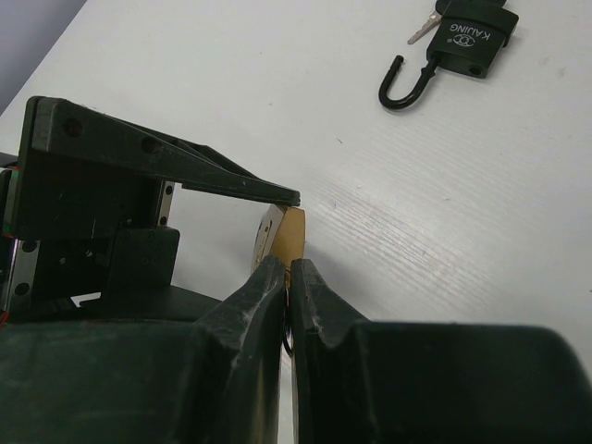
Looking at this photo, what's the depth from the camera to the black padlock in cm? Approximately 28.7 cm.
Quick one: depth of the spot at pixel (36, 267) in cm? Approximately 16.7 cm.
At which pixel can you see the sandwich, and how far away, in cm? I don't see any sandwich in this image.
